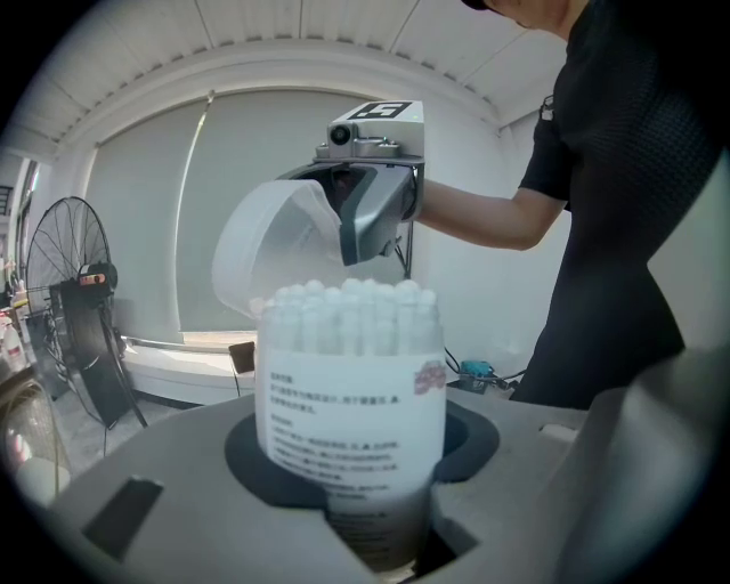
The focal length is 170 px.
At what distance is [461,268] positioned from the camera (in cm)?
121.2

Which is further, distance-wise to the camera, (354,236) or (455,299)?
(455,299)

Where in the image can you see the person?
(616, 227)

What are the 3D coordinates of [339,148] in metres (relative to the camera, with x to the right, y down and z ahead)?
(-0.022, -0.127, 0.126)

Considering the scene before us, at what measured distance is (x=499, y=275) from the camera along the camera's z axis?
1.35m

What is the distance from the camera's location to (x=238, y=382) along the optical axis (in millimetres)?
924

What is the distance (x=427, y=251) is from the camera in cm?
117.1

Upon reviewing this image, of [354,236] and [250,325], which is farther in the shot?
[250,325]

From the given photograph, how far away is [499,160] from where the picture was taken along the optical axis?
4.048 feet

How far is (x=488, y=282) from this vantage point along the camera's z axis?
131.9 cm

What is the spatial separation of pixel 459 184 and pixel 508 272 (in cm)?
94.2

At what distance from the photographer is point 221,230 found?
37.25 inches

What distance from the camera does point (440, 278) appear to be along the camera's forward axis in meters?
1.17

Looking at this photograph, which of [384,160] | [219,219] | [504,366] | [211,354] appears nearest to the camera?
[384,160]

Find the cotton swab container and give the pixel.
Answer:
(349, 392)

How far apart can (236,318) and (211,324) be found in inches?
8.22

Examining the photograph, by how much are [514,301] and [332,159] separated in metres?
1.99

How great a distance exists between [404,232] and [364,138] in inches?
51.92

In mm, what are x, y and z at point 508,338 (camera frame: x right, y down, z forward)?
(1475, 468, 1448)
